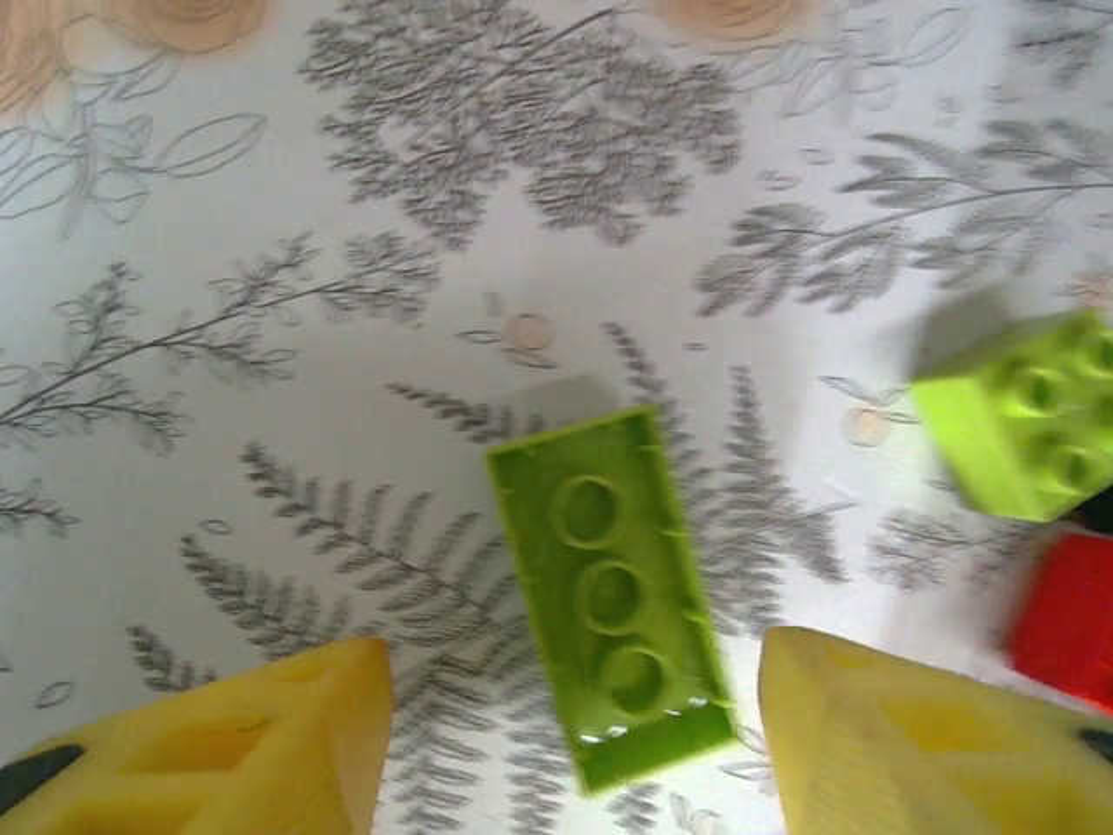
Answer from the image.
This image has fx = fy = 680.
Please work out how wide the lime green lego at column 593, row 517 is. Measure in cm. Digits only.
3.1

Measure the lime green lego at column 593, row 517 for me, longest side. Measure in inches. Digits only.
2.5

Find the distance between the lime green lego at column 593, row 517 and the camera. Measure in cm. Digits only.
12.2

